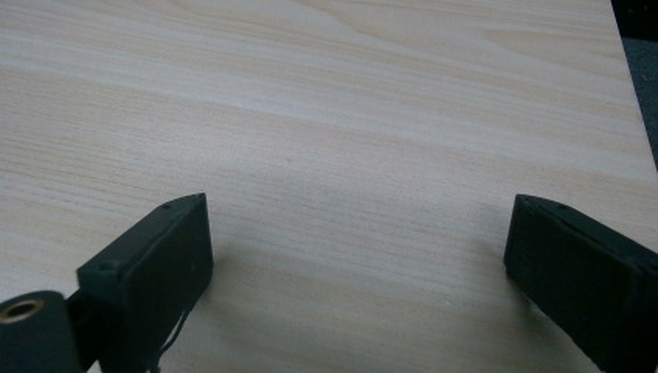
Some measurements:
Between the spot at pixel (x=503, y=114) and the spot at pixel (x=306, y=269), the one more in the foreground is the spot at pixel (x=306, y=269).
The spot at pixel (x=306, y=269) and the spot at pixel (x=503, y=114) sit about 9.3 cm from each other.
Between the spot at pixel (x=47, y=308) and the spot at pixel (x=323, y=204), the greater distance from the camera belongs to the spot at pixel (x=323, y=204).
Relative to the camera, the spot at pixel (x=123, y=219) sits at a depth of 10.7 cm.
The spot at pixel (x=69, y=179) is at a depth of 11.4 cm.
